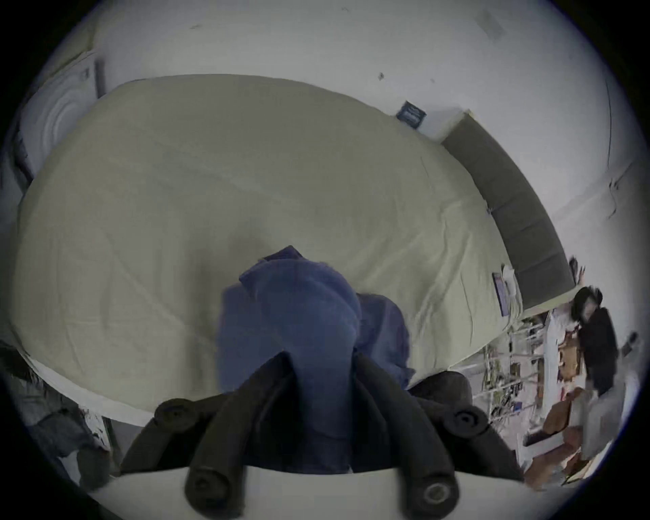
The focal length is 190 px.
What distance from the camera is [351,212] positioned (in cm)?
35.0

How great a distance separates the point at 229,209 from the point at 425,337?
1.328 ft

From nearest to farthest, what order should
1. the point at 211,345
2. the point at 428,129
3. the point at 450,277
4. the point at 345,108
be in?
the point at 211,345 → the point at 450,277 → the point at 345,108 → the point at 428,129

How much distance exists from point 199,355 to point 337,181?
37.5 cm

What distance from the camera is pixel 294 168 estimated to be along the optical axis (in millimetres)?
339

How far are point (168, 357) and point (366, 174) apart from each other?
0.50 m

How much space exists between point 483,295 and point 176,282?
713 mm

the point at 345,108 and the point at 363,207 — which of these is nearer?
the point at 363,207

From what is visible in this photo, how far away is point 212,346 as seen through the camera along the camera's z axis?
0.604 feet

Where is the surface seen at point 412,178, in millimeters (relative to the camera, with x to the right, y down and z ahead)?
(265, -250, 512)

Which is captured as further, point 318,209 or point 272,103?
point 272,103

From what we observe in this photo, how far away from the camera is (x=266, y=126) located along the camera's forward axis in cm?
36.9

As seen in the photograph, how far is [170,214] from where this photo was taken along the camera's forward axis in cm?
21.6

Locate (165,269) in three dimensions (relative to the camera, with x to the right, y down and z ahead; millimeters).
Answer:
(-206, 11, 191)

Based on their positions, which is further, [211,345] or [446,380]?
[446,380]

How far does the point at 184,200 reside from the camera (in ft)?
0.76

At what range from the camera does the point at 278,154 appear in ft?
1.11

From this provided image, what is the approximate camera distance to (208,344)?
183 millimetres

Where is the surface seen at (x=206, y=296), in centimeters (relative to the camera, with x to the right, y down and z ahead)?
(-14.5, 4.3, 20.3)

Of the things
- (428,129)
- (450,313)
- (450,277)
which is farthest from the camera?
(428,129)

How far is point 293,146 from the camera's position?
0.36 meters

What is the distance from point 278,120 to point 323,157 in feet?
0.58

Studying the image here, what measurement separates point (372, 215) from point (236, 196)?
0.829 ft
